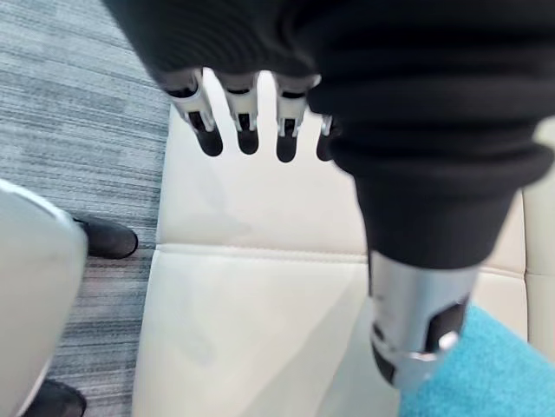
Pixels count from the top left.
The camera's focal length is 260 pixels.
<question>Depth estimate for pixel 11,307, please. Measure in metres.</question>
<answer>0.151m, roughly.</answer>
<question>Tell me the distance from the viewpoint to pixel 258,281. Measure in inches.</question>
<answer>Estimated at 8.7in.</answer>
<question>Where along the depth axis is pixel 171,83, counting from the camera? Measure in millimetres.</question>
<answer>The camera is 79mm from pixel 171,83.</answer>
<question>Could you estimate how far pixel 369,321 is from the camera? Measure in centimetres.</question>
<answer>About 25.0cm from the camera.</answer>
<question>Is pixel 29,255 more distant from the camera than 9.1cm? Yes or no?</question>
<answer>yes</answer>
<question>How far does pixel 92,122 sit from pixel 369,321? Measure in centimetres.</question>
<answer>Somewhere around 58.9cm.</answer>
